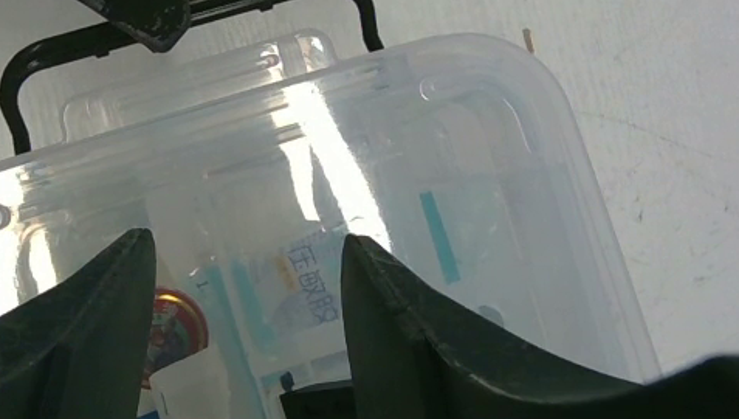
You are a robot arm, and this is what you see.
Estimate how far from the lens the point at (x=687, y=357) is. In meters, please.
0.320 meters
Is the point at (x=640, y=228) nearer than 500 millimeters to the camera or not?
yes
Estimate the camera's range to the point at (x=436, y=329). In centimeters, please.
9.4 centimeters
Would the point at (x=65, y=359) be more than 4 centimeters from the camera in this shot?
yes
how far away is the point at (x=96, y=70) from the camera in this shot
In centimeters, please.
26.6 centimeters
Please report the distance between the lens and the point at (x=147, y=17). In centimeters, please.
16.5 centimeters
